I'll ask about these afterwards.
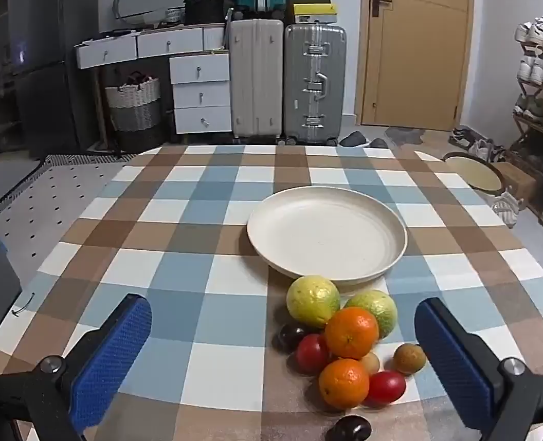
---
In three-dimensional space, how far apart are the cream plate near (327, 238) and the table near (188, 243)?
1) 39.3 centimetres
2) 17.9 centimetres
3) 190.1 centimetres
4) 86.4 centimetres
2)
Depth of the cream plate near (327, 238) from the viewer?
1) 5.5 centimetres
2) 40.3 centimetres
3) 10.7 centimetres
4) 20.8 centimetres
2)
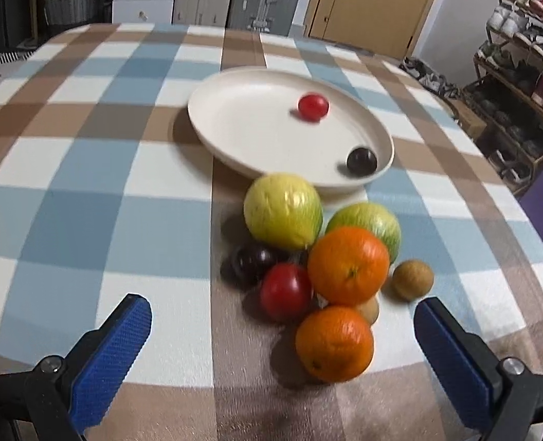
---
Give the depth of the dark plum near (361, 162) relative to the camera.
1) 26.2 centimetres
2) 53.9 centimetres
1)
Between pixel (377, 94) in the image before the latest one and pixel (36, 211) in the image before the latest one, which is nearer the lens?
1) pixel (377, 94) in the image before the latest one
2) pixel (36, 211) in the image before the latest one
2)
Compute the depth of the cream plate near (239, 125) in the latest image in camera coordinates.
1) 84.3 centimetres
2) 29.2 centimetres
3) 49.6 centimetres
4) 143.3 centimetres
2)
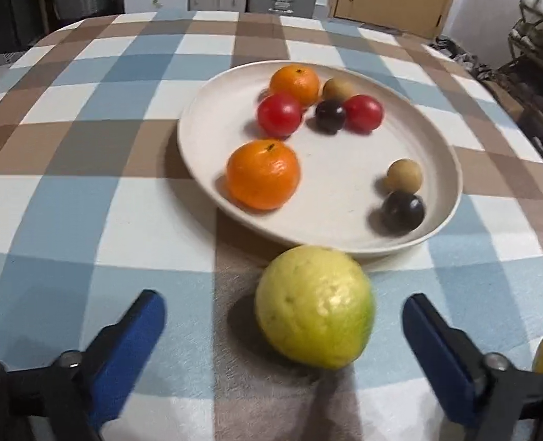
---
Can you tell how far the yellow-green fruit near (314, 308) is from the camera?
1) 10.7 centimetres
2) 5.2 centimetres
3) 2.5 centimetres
1)
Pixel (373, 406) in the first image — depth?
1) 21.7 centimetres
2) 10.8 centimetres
1)
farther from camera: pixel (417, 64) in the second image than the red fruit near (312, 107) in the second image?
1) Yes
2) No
1)
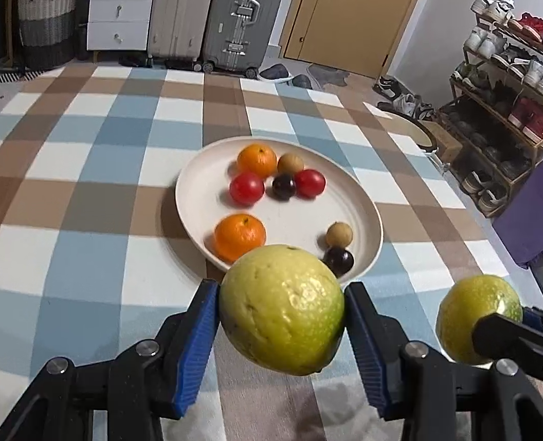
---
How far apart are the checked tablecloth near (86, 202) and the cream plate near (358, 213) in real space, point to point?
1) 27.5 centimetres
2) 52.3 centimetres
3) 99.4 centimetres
1)
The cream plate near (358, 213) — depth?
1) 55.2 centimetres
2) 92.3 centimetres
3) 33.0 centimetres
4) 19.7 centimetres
3)
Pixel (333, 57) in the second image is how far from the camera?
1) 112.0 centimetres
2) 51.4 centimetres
2)
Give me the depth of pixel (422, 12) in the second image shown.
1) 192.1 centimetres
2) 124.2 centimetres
1)
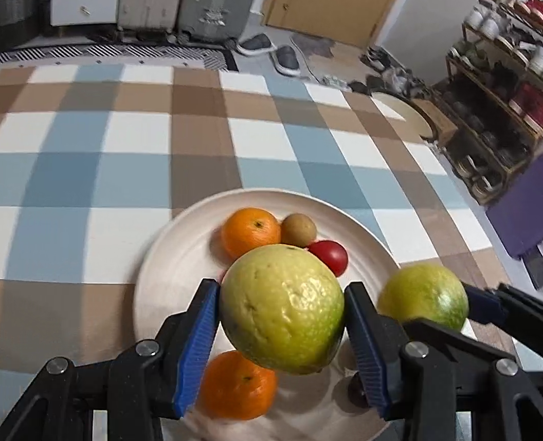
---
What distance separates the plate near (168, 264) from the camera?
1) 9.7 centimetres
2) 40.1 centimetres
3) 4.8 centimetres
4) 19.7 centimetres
4)
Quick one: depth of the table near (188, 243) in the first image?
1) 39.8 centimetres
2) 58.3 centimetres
1)
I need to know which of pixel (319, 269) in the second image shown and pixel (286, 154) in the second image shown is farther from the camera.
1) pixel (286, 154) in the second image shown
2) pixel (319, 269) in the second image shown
1)
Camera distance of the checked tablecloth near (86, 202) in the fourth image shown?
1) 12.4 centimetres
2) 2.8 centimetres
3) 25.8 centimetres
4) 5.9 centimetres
3)
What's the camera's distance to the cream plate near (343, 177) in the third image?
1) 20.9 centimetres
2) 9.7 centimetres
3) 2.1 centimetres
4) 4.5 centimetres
1)
